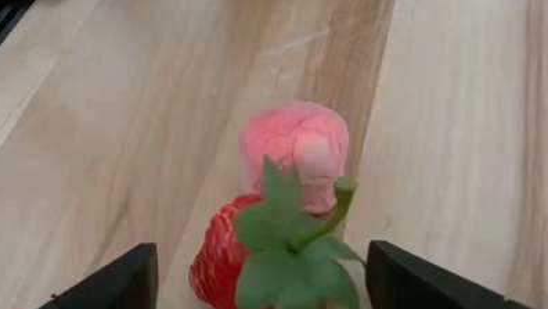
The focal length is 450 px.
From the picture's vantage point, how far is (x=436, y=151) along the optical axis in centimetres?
13.6

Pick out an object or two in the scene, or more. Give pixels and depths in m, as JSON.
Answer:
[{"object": "strawberry", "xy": [251, 265], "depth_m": 0.092}]

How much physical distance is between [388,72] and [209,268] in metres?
0.093

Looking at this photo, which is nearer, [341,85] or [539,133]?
[539,133]

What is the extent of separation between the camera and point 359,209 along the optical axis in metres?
0.129

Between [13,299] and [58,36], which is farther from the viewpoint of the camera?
[58,36]

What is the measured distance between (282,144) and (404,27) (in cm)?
8.5

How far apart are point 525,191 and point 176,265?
0.096 meters

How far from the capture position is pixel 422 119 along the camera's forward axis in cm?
14.4

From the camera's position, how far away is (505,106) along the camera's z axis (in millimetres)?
142

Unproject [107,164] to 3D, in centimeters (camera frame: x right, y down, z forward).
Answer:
(-6.0, 0.3, 15.4)

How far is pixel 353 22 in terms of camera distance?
0.176m

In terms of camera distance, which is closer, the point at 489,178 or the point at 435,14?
the point at 489,178

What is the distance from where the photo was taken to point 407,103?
0.149m

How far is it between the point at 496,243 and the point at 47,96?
0.172 meters

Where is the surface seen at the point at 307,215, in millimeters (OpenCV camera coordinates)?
(7, 14, 102)

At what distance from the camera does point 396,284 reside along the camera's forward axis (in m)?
0.091

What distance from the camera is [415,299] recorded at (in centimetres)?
8.5
